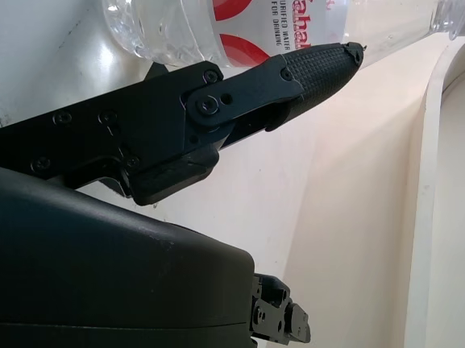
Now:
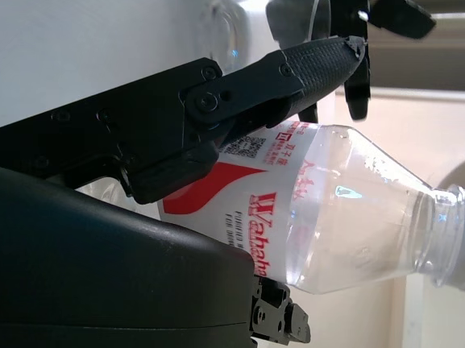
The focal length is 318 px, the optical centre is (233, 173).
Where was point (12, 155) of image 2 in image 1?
on the gripper
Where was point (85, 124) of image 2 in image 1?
on the gripper
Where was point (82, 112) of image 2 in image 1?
on the gripper
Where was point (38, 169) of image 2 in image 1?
on the gripper
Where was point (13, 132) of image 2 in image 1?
on the gripper
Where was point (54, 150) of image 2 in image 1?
on the gripper
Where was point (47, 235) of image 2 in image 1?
on the gripper
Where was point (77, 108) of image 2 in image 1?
on the gripper
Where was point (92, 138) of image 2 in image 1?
on the gripper
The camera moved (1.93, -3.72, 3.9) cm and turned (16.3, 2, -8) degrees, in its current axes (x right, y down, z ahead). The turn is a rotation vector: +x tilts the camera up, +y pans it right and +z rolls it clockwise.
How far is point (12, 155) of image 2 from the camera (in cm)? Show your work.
In image 1: it moves with the camera, so can't triangulate
Estimated depth ~ 6.4 cm
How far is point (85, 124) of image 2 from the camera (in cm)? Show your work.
In image 1: it moves with the camera, so can't triangulate
Estimated depth ~ 7.0 cm
